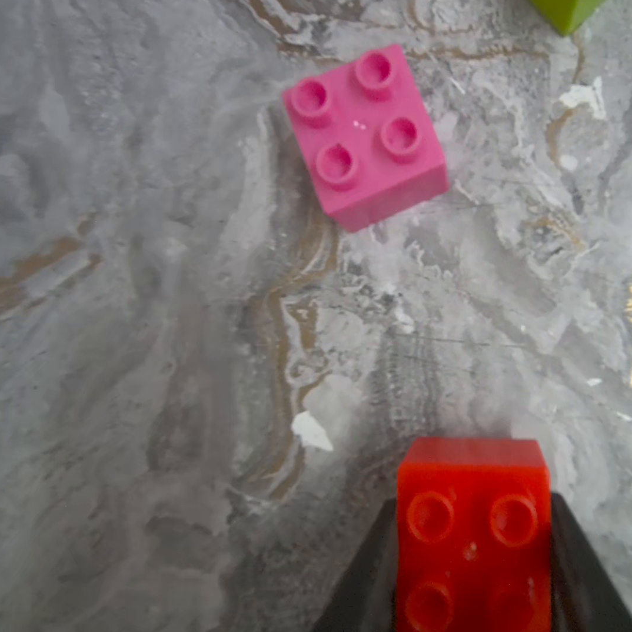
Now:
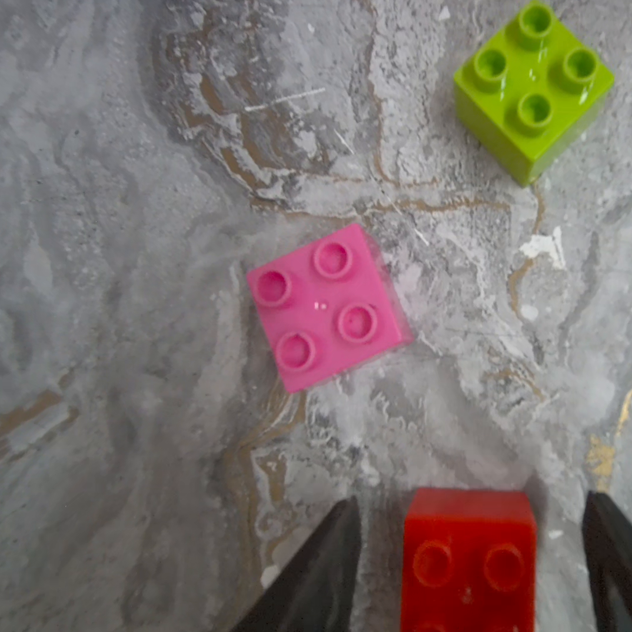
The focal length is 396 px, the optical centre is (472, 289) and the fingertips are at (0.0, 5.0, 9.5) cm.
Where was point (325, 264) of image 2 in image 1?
[367, 76]
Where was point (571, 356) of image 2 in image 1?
[611, 206]
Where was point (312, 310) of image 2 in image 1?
[352, 128]
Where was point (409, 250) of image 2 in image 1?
[444, 99]
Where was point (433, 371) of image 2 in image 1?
[469, 220]
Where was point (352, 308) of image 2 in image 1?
[397, 120]
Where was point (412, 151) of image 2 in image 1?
out of view
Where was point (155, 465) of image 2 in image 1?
[180, 312]
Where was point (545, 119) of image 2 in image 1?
out of view
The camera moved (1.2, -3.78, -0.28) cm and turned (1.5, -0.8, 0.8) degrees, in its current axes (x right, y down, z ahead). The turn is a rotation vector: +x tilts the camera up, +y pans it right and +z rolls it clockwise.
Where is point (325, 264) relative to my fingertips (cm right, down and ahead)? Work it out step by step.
Match in image 1: (367, 76)
Lens distortion: small
With the camera's turn undone = (367, 76) rotated by (-1.5, 0.8, -0.8) degrees = (371, 91)
Parallax in y = 91 − 264 = -173 px
Pixels from centre = 91 − 289 = -198 px
Depth = (focal length × move down − pixels from centre × move ahead) / parallax = (396 × (-3.78) − (-198) × (-0.28)) / (-173) = (-1496.88 − 55.44) / (-173) = -1552.32 / (-173) = 9.0 cm
Right of the camera = (x − centre x) × depth / focal length = (325 − 472) × 9.0 / 396 = -3.3 cm
Down from the camera = (y − centre y) × depth / focal length = (264 − 289) × 9.0 / 396 = -0.6 cm
From the fingertips = (right, down, depth) − fingertips = (-3.3, -0.6, 9.0) − (0.0, 5.0, 9.5) = (-3.3, -5.6, -0.5) cm
Between the fingers? no
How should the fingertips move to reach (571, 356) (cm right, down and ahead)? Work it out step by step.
Match in image 1: (611, 206)
Lens distortion: small
With the camera's turn undone = (611, 206) rotated by (-1.5, 0.8, -0.8) degrees = (615, 214)
Parallax in y = 214 − 356 = -142 px
Pixels from centre = 214 − 289 = -75 px
Depth = (focal length × move down − pixels from centre × move ahead) / parallax = (396 × (-3.78) − (-75) × (-0.28)) / (-142) = (-1496.88 − 21) / (-142) = -1517.88 / (-142) = 10.7 cm
Right of the camera = (x − centre x) × depth / focal length = (571 − 472) × 10.7 / 396 = 2.7 cm
Down from the camera = (y − centre y) × depth / focal length = (356 − 289) × 10.7 / 396 = 1.8 cm
From the fingertips = (right, down, depth) − fingertips = (2.7, 1.8, 10.7) − (0.0, 5.0, 9.5) = (2.7, -3.2, 1.2) cm
Between the fingers? no
